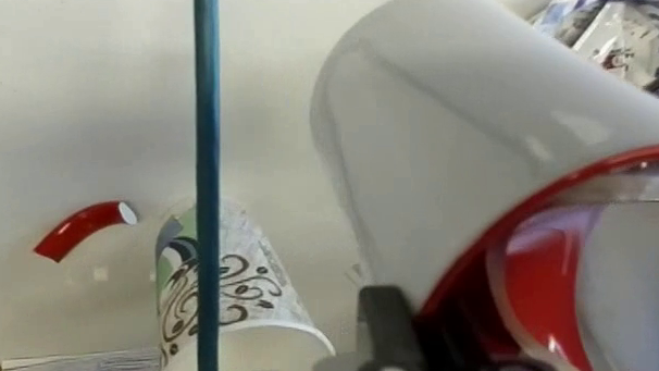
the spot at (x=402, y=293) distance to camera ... 6.5 in
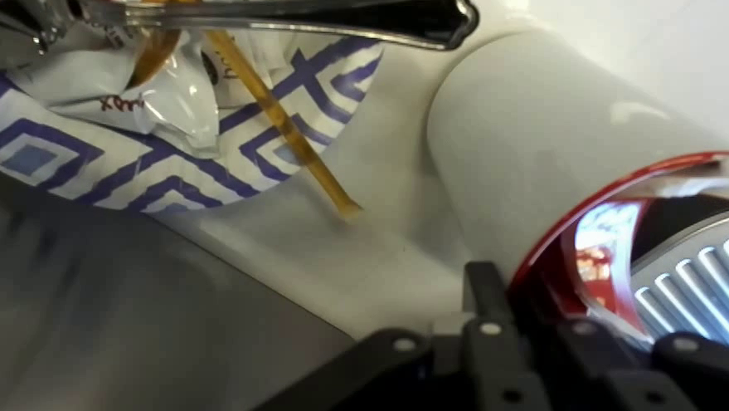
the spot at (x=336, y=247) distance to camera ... 11.2 in
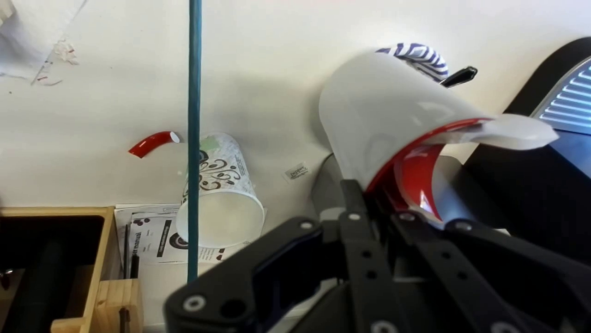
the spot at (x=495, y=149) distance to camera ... 19.8 in
